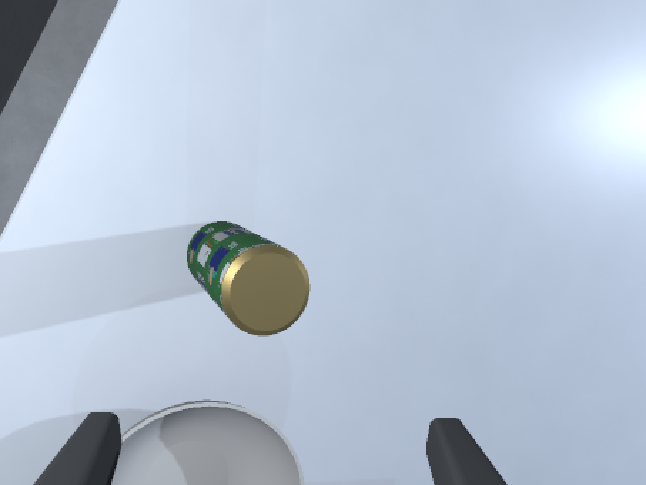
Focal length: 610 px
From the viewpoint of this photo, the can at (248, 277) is 338 millimetres away.
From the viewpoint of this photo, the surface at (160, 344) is 460 millimetres away.
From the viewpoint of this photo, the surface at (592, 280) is 607 millimetres away.
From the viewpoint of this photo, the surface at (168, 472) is 473 millimetres away.
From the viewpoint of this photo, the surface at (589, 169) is 587 millimetres away.
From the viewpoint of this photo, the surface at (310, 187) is 487 millimetres away.
